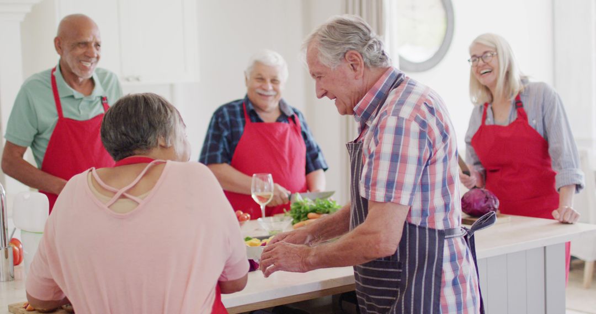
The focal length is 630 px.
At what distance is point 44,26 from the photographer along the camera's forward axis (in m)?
4.53

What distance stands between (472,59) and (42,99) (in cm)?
207

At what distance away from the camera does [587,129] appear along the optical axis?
203 inches

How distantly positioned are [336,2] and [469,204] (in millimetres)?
3134

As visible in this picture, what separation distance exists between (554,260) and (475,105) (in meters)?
1.04

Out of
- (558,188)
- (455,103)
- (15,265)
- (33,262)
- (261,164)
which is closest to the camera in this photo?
(33,262)

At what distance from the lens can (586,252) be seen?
4.67 m

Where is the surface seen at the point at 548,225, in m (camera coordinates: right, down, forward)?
(1.02, 0.28, 2.58)

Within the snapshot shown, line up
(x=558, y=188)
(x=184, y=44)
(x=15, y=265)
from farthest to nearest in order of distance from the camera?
1. (x=184, y=44)
2. (x=558, y=188)
3. (x=15, y=265)

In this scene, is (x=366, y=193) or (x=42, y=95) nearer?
(x=366, y=193)

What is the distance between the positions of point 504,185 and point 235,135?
141cm

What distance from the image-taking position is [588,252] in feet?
15.3

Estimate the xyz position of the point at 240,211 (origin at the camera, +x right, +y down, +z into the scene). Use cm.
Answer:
(-25, 24, 271)

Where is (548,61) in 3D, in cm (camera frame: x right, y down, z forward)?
(224, -85, 563)

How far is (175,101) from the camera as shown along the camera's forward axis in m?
5.10

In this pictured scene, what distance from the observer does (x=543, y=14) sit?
5.64m

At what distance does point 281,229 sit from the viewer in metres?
2.38

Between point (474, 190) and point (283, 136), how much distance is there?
1212 mm

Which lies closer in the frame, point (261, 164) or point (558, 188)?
point (558, 188)

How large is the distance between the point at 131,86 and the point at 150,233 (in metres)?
3.70

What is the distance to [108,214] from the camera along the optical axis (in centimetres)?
139

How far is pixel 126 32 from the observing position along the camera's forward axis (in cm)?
459

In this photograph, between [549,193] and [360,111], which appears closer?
[360,111]
